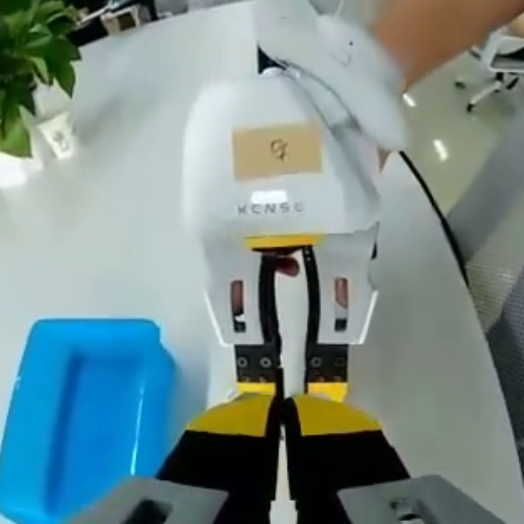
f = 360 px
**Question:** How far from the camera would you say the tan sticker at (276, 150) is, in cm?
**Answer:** 9.6 centimetres.

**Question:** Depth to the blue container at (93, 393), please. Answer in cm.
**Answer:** 24.1 centimetres.

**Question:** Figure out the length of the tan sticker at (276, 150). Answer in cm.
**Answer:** 2.5 centimetres.

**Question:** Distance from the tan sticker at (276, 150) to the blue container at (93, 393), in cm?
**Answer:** 26.0 centimetres.

